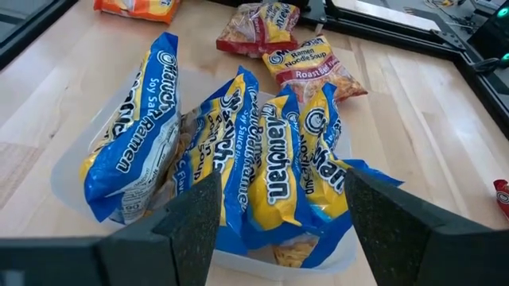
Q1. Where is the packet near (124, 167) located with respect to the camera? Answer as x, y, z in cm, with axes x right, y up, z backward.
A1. (-6.8, -1.2, -13.5)

